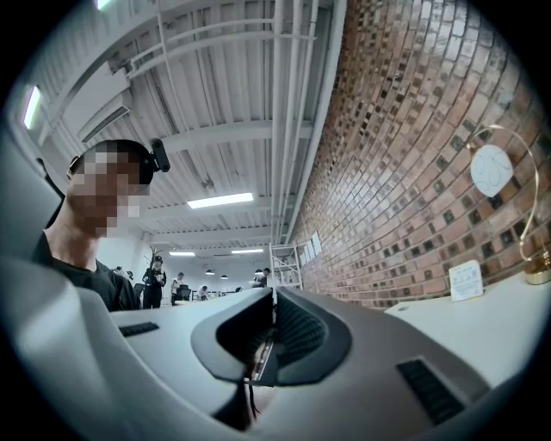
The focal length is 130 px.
Depth of pixel (176,277) from the viewer (feet)?
Answer: 13.1 ft.
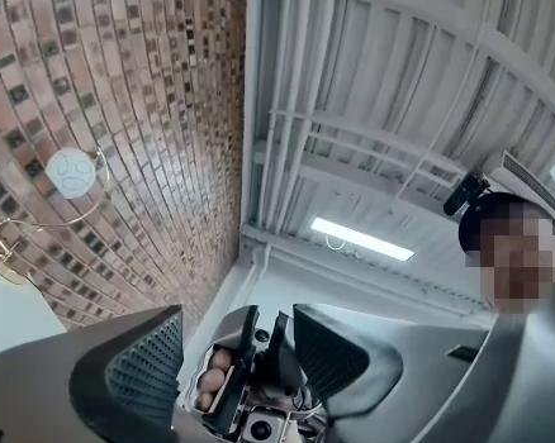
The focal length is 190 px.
Depth of pixel (309,271) from the viewer (feet)?
Answer: 10.9 ft.
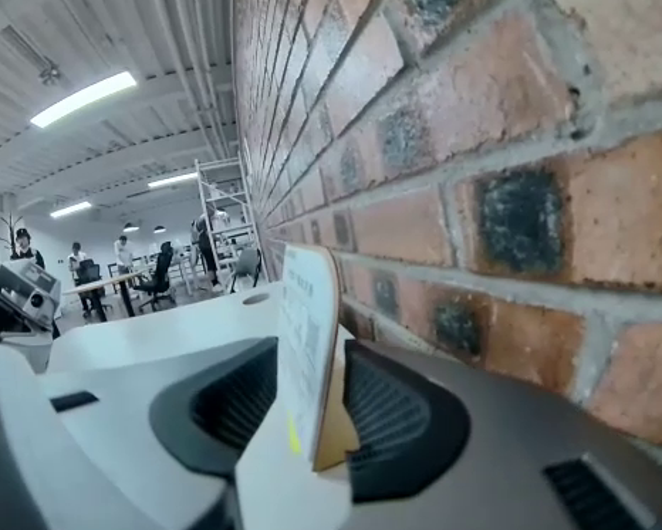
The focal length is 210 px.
Depth of pixel (441,176) from the viewer (feet)?
Answer: 0.3 ft.
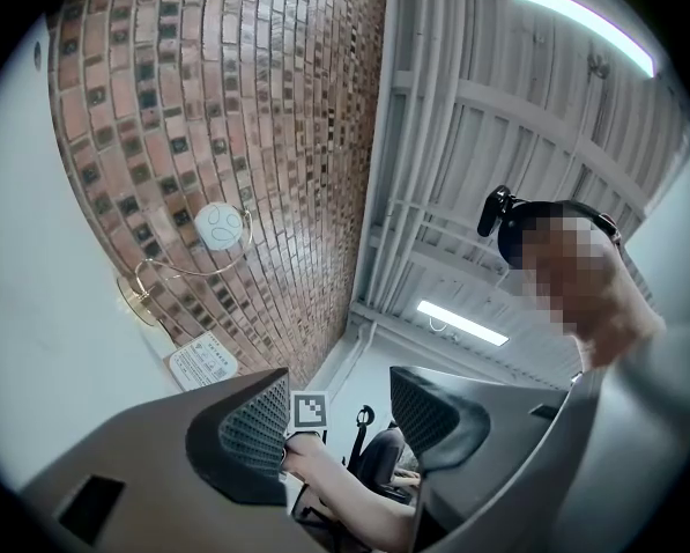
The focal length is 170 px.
Depth of pixel (442,175) from the viewer (feet)?
Answer: 5.1 ft.
